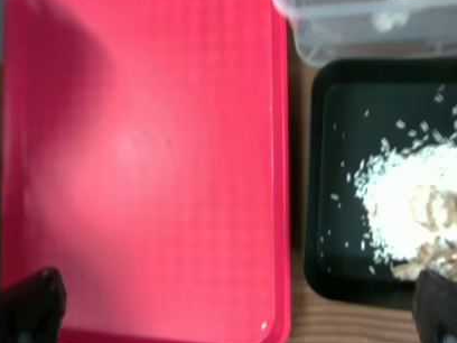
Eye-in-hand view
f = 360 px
<question>Compute the lateral displacement of the red tray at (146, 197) from the center of the fingertips.
[1] left by 9.2 centimetres
[2] right by 9.2 centimetres</question>
<answer>[1]</answer>
<question>Tell me how far into the scene the red tray sits, measured from the camera.
[1] 18.5 centimetres
[2] 68.6 centimetres
[3] 9.6 centimetres
[4] 35.6 centimetres</question>
<answer>[4]</answer>
